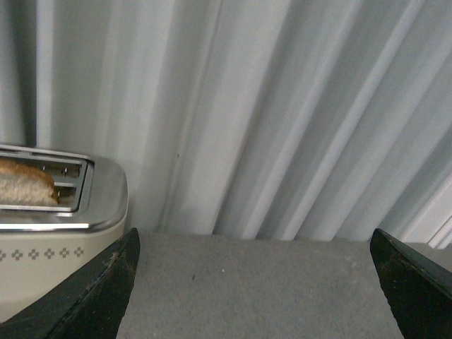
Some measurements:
Exercise: find the lateral displacement from the fingertips to the bread. [inches]
8.2 inches left.
how much do we shift the wrist sideways to center the fingers on the toaster
[inches]
For the toaster: 7.4 inches left.
